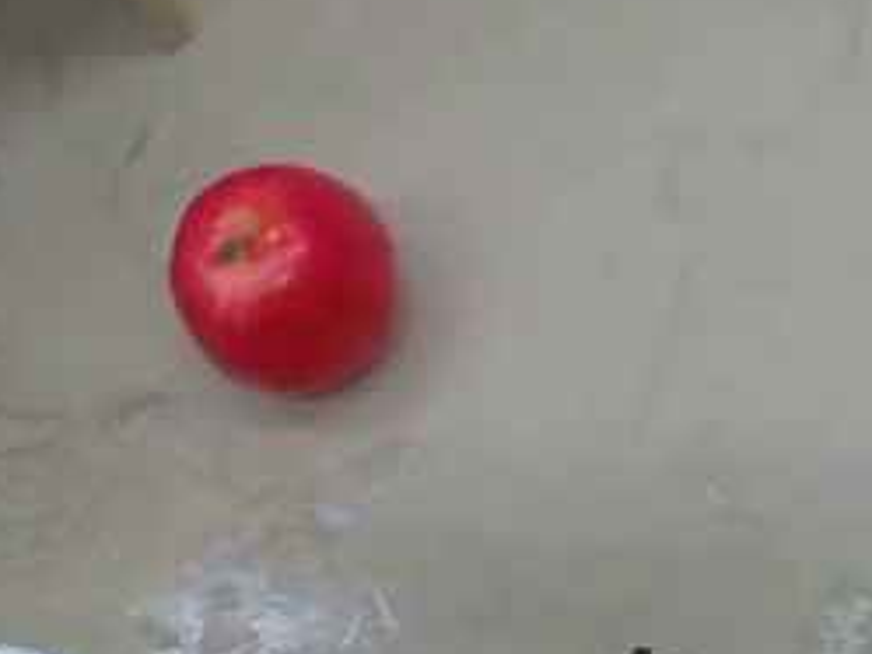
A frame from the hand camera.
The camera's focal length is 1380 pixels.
To grasp the red apple at [281, 267], the gripper must open about 2.9 in.
The photo places the red apple at [281, 267] at a depth of 17.4 in.
